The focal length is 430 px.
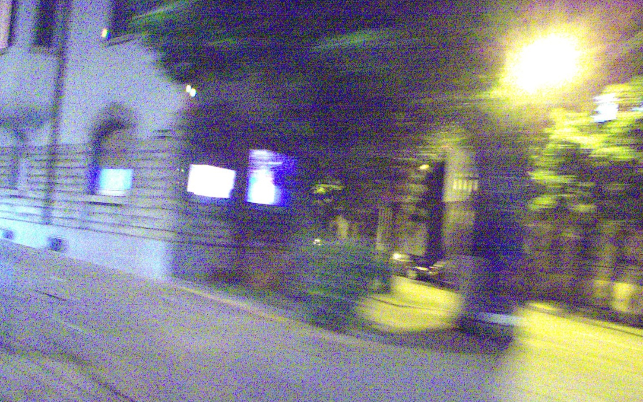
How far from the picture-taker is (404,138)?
768 centimetres

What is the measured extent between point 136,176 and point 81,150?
2.35 meters

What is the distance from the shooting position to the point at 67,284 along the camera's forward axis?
737cm

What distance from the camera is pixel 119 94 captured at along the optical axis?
32.9 feet

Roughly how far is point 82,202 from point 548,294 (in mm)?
20519

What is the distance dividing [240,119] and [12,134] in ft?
25.3

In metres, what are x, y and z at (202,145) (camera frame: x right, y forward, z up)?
(-2.51, 9.23, 1.12)

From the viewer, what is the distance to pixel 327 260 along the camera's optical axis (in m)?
6.38

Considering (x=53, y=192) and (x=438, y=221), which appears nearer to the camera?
(x=53, y=192)

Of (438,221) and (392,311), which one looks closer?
(392,311)

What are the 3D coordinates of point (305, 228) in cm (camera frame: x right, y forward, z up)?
(-27, 748, -48)

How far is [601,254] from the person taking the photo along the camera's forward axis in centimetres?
1846

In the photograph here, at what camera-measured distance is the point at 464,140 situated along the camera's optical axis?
19.6ft

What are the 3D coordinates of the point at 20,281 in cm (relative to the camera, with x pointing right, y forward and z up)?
(-499, 722, -129)

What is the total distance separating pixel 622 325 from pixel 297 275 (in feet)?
41.7

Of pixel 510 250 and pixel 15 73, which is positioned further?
pixel 15 73

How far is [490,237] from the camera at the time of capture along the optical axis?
26.4 feet

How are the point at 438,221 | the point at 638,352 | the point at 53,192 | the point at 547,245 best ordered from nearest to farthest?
the point at 638,352 < the point at 53,192 < the point at 547,245 < the point at 438,221

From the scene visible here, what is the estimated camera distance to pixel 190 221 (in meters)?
8.80

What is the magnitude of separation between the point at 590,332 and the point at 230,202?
35.6ft

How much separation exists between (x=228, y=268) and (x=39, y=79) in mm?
7071

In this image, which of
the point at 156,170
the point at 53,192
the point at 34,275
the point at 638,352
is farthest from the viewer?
the point at 53,192

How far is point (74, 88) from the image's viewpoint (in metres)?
11.1
